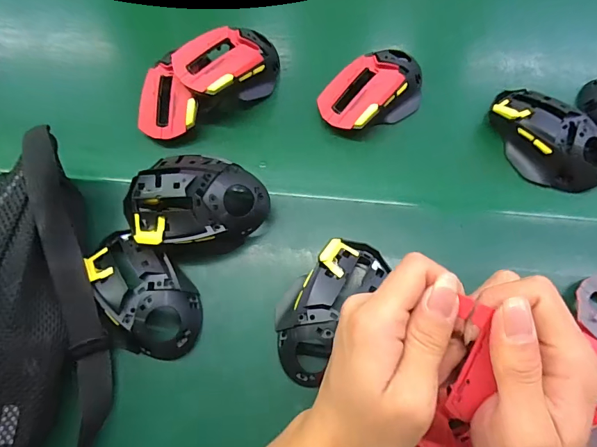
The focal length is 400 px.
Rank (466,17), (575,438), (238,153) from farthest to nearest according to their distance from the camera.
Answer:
(466,17)
(238,153)
(575,438)

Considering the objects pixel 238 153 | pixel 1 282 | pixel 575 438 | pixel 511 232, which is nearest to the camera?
pixel 575 438

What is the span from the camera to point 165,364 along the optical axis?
0.323 m

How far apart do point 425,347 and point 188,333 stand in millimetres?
198

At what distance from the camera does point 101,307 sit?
0.315 m

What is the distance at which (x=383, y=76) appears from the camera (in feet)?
1.249

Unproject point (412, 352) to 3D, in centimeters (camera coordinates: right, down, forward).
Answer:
(5.6, 6.3, 19.6)

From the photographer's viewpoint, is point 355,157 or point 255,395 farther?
point 355,157

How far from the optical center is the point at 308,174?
0.394m

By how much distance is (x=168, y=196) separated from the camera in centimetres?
32.0

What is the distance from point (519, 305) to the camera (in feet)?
0.619

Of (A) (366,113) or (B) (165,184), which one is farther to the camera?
(A) (366,113)

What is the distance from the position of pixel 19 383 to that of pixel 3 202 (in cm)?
13.3

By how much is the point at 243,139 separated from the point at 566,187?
1.002ft

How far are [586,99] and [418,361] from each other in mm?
349

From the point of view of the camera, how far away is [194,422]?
31.1 centimetres

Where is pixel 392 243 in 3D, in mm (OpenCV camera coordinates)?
(82, 17, 348)

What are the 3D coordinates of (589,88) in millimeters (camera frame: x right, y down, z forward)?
(284, -132, 390)

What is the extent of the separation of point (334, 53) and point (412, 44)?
0.773 ft

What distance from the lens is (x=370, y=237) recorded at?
1.139ft

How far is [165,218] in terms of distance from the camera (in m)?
0.326

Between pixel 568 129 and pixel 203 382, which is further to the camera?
pixel 568 129

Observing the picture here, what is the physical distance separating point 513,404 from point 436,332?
44mm
